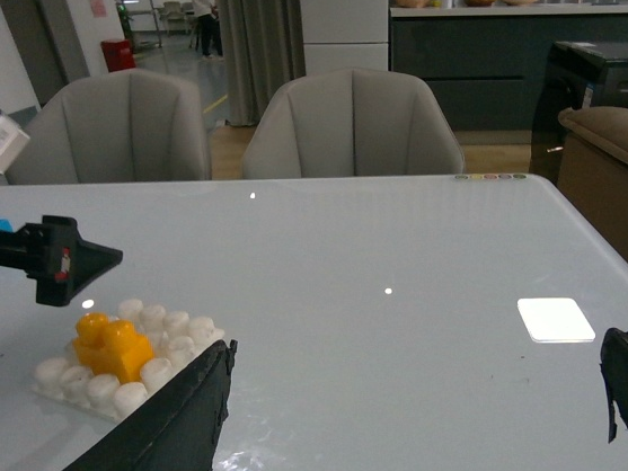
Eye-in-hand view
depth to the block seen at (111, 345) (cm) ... 39
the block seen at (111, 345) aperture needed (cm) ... 7
